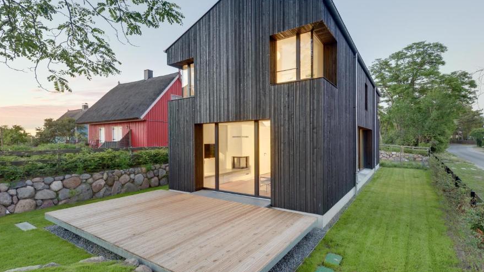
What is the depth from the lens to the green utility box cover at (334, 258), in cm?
364.1
